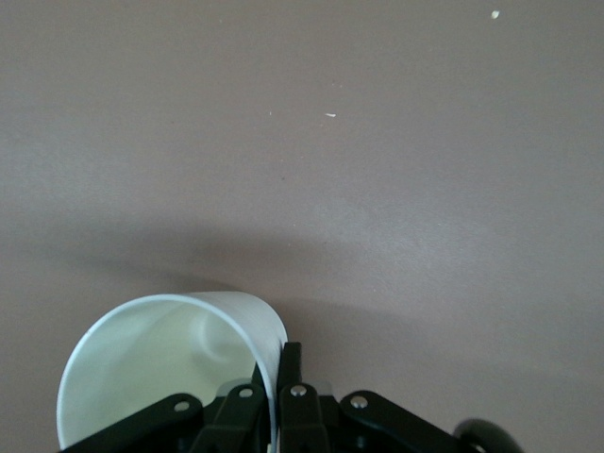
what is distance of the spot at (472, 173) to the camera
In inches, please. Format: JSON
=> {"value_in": 9.2}
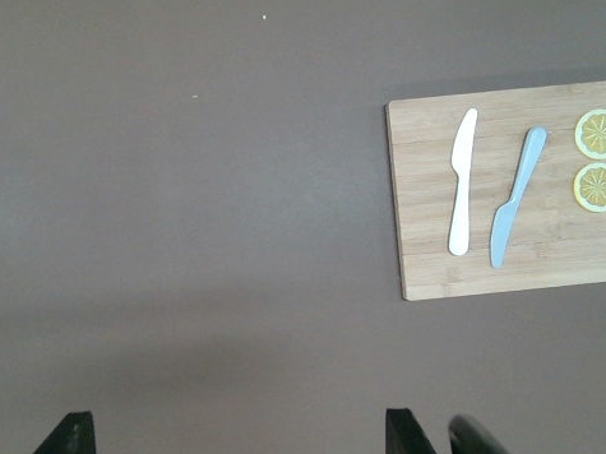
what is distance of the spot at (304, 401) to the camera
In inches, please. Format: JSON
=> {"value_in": 23.6}
